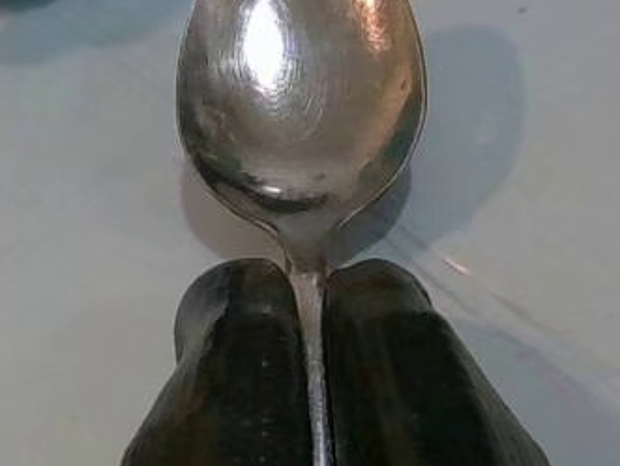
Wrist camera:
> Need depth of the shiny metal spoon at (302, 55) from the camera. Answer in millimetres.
122
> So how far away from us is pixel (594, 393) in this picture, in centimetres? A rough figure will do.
10
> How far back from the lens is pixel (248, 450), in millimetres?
64
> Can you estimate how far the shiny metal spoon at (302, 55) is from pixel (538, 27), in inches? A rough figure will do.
2
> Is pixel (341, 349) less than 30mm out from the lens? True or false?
False
